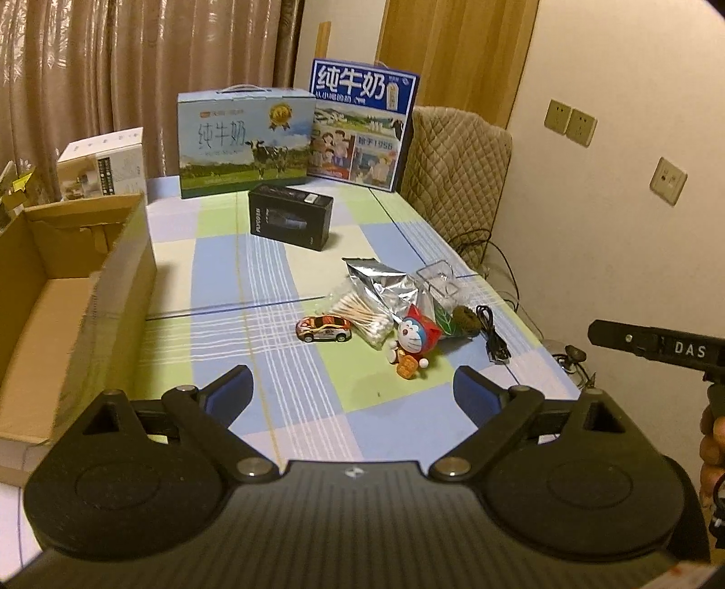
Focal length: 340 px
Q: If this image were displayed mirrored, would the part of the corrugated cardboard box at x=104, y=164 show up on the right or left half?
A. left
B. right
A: B
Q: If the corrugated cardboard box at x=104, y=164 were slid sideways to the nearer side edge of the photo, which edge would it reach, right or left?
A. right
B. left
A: B
